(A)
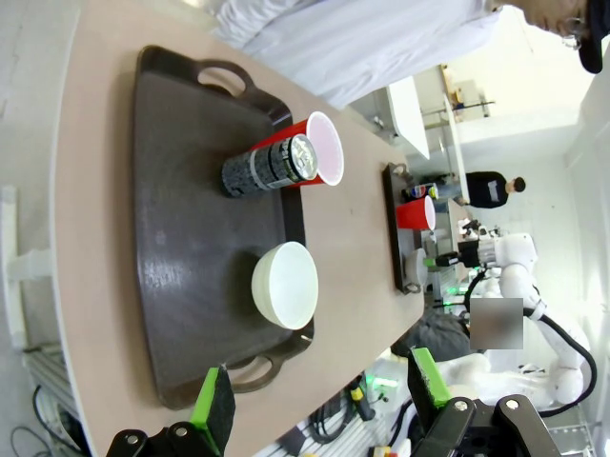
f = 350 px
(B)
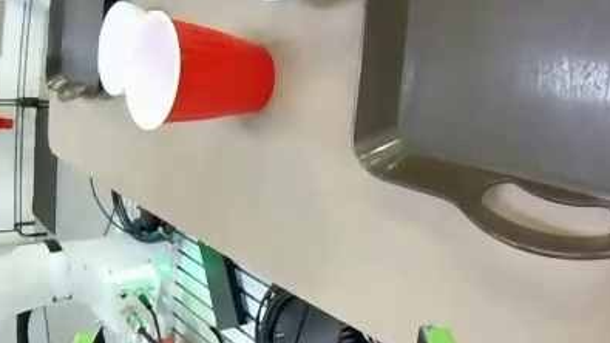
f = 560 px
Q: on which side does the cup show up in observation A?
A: Right.
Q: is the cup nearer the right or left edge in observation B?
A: Left.
